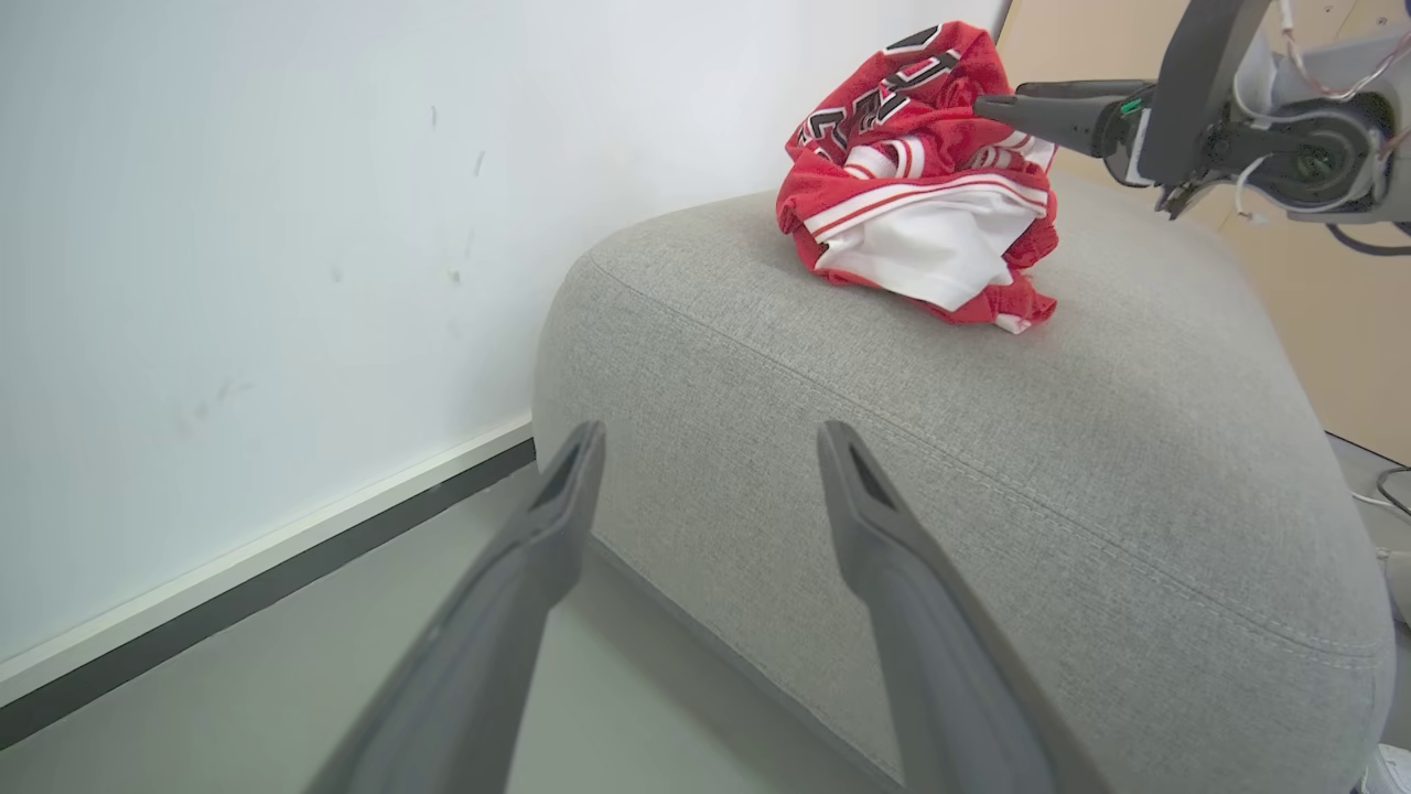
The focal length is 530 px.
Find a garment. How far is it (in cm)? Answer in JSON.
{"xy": [918, 202], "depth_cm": 31.4}
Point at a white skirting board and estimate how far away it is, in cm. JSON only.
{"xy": [257, 560], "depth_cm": 41.0}
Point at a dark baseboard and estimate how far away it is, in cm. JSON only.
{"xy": [233, 613], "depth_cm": 41.8}
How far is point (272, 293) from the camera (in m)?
0.349
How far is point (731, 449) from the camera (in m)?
0.323
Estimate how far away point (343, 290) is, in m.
0.386
